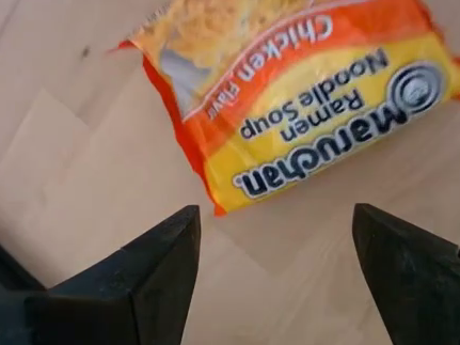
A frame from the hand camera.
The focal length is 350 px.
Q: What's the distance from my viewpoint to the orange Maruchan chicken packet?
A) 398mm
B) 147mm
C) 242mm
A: B) 147mm
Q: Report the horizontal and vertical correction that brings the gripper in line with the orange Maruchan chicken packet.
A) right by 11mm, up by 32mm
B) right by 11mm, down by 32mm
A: A) right by 11mm, up by 32mm
